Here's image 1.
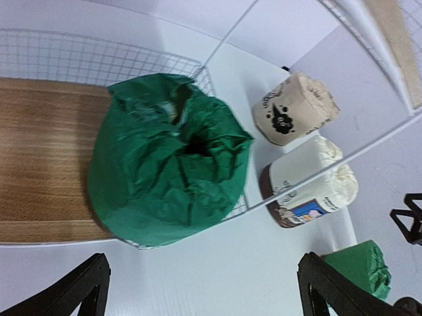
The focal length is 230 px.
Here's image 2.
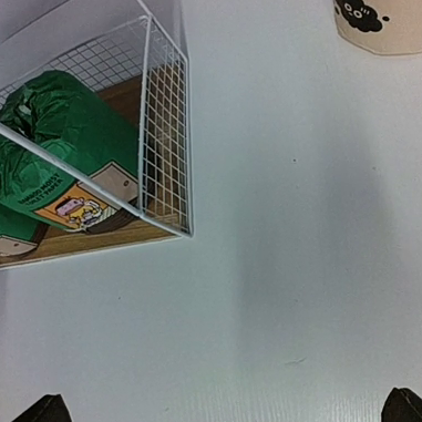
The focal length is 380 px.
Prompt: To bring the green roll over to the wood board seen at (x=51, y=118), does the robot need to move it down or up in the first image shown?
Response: up

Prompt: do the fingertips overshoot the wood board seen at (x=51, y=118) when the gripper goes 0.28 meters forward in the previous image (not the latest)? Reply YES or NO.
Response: YES

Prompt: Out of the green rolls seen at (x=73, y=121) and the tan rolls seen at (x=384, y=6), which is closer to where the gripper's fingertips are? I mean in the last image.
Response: the green rolls

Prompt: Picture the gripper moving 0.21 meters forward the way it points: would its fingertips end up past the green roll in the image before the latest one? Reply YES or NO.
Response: YES

